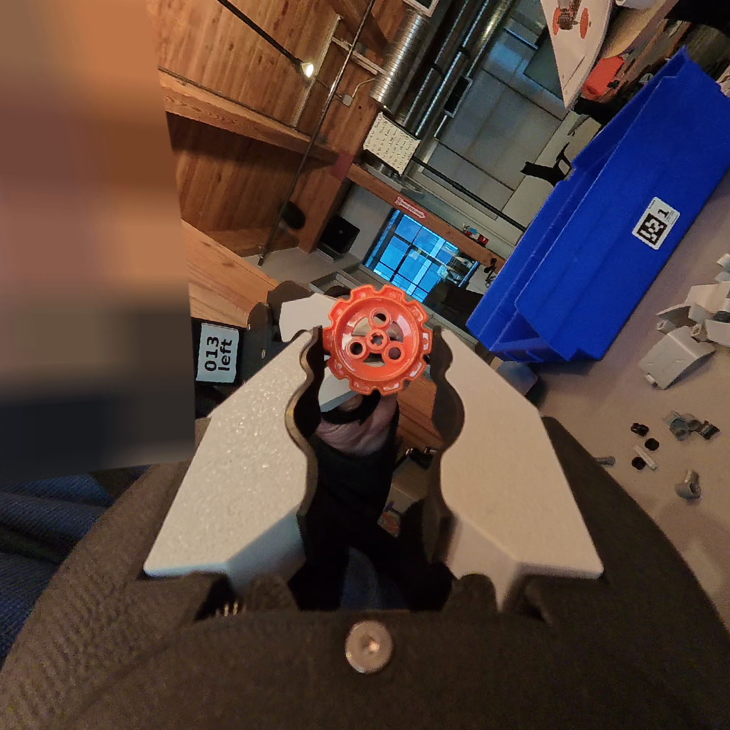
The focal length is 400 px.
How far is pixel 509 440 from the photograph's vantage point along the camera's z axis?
3.33 inches

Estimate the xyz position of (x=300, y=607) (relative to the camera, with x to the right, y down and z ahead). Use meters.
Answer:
(-0.039, 0.149, 0.244)

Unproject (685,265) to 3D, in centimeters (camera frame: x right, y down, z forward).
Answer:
(28.0, -8.6, 34.1)

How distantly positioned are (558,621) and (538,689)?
0.040 feet

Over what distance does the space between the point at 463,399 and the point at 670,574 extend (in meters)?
0.050

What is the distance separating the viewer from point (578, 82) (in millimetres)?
314

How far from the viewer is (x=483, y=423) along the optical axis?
8.9 cm

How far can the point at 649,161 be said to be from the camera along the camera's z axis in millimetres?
361

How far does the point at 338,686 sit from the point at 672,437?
27.5 cm

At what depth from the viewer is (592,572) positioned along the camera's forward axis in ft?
0.198

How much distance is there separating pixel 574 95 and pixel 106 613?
0.424 meters

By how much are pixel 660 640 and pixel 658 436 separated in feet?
0.825

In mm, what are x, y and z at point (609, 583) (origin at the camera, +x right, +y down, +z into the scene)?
(37, 33, 59)

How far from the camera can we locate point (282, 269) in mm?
4723

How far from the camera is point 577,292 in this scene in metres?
0.367

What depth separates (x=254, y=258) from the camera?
4560 mm

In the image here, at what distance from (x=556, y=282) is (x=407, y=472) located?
1.202 ft

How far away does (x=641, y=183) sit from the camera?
36.2cm
